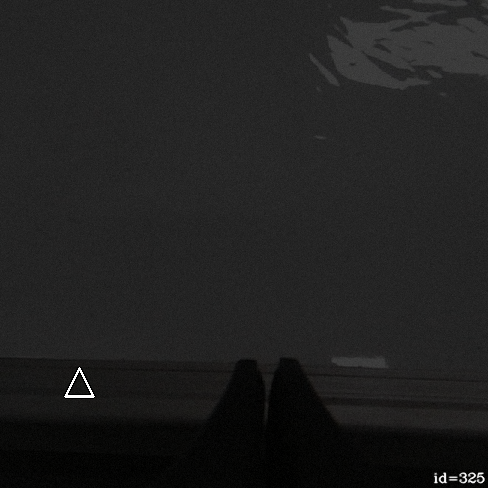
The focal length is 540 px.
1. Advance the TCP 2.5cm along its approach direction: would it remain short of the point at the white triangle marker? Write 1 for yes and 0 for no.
1
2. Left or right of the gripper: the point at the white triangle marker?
Left.
